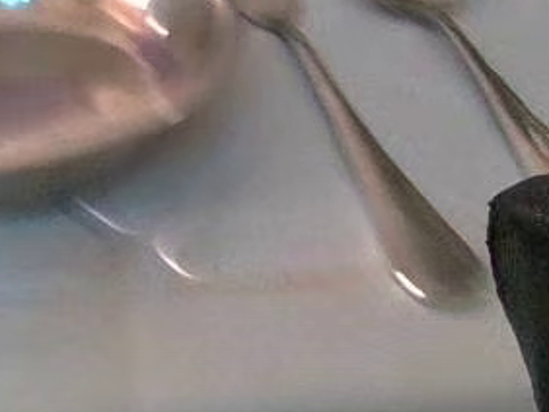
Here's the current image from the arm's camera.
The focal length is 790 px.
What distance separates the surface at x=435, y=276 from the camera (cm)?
I'd say 17.1 cm.

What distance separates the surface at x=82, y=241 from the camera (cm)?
I'd say 17.4 cm.

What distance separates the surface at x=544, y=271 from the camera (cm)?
I'd say 9.1 cm.

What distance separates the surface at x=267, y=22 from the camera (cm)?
I'd say 26.1 cm.

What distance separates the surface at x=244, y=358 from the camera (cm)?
I'd say 15.1 cm.

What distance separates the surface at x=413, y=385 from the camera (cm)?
I'd say 15.0 cm.

